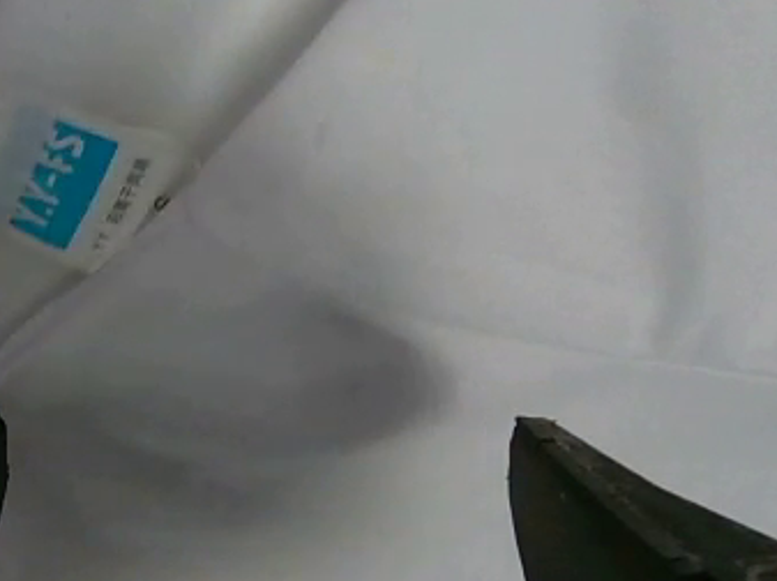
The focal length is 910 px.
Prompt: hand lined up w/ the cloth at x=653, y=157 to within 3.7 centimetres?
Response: No

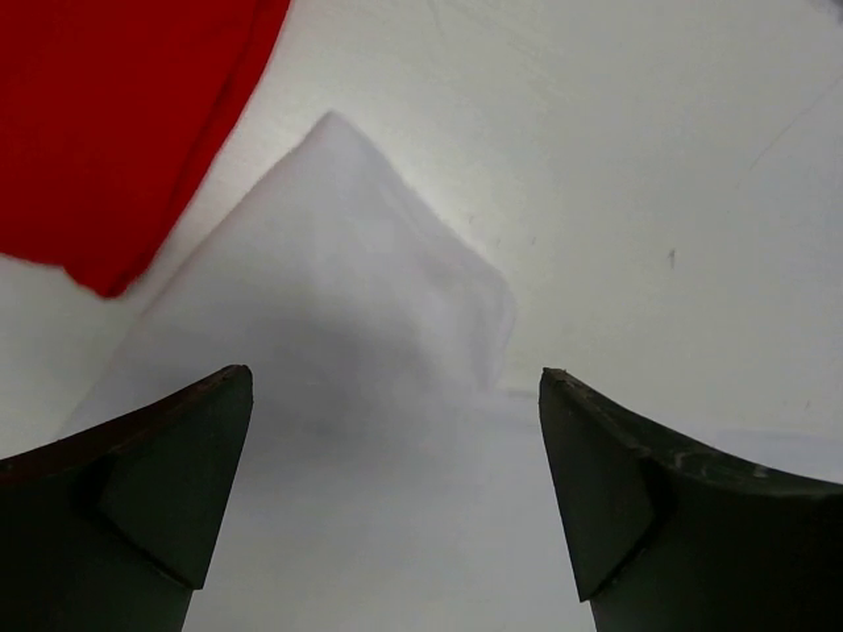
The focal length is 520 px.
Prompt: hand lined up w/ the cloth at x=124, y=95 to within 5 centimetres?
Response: No

